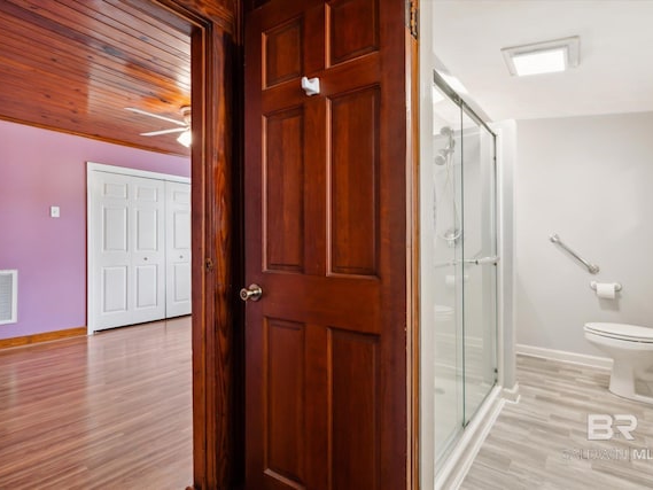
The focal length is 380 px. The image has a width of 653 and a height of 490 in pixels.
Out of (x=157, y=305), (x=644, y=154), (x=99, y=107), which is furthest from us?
(x=157, y=305)

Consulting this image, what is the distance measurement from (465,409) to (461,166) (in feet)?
4.38

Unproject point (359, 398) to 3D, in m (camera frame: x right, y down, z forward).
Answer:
(0.11, 0.50, 1.24)

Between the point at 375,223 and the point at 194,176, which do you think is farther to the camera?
the point at 194,176

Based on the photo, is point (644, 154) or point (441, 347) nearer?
point (441, 347)

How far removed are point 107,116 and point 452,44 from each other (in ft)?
11.6

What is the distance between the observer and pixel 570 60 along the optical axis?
243 cm

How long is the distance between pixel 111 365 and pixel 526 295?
391cm

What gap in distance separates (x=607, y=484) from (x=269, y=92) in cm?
231

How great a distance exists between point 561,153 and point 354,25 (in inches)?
122

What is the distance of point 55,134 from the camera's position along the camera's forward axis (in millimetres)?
4443

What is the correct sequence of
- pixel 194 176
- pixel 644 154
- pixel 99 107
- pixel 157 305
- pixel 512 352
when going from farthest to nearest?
pixel 157 305
pixel 99 107
pixel 644 154
pixel 512 352
pixel 194 176

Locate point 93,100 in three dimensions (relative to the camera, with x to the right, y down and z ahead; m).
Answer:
(-2.16, -1.34, 3.62)

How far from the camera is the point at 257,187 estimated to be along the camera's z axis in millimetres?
1520

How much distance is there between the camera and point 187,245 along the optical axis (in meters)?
5.86

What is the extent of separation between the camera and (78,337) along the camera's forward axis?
14.9 feet

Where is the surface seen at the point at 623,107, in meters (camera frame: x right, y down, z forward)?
(2.50, -1.16, 3.19)

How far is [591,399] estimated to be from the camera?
270cm

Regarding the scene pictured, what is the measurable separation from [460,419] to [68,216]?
469 centimetres

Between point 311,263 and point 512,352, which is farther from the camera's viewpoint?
point 512,352

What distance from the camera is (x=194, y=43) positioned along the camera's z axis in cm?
163

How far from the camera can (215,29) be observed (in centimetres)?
158

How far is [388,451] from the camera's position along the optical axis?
3.83 feet
